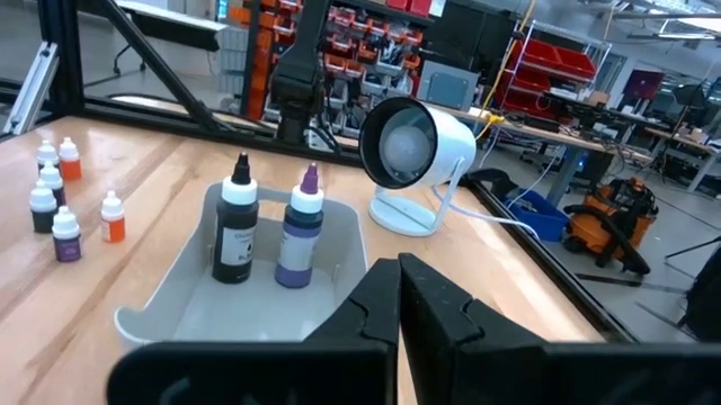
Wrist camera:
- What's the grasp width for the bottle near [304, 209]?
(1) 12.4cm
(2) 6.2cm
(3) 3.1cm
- 3
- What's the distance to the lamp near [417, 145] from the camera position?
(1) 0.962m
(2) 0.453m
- 2
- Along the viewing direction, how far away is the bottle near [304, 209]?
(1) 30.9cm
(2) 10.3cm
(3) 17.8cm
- 1
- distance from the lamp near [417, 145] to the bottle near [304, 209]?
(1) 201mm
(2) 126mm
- 1
